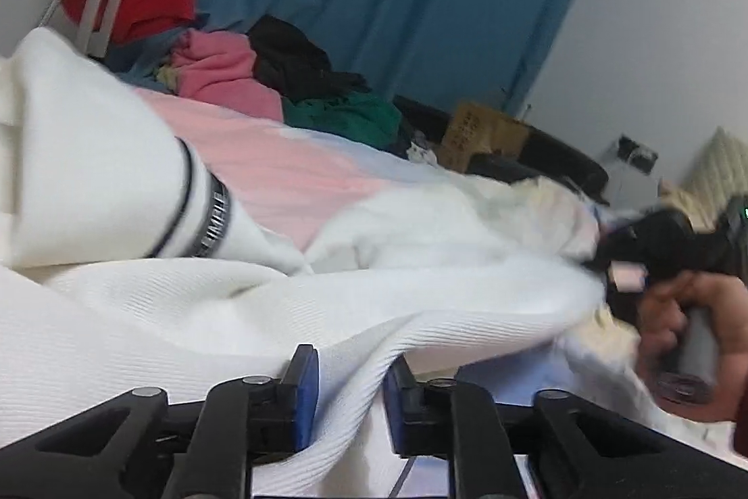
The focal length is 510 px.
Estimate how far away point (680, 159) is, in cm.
158.6
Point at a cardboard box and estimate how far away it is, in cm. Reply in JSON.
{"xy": [476, 130], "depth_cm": 180.4}
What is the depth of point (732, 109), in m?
1.422
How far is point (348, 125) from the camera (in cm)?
135.9
